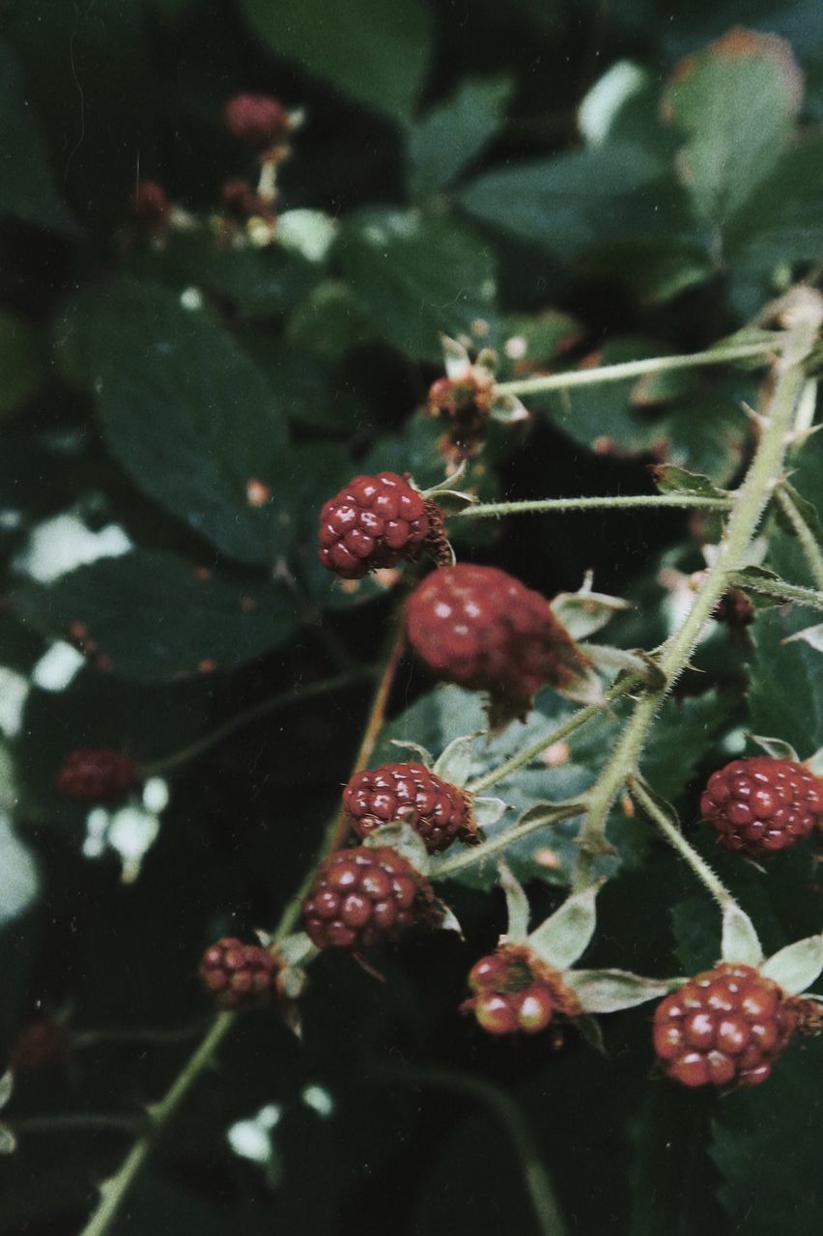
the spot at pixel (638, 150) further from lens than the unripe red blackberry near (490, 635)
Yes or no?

yes

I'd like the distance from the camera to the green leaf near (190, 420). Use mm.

about 223 millimetres

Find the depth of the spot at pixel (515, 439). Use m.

about 0.216 metres

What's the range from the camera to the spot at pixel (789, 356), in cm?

about 18.8 centimetres

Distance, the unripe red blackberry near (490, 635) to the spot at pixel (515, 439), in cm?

about 8.1 centimetres

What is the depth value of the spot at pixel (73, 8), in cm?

about 23.4 centimetres

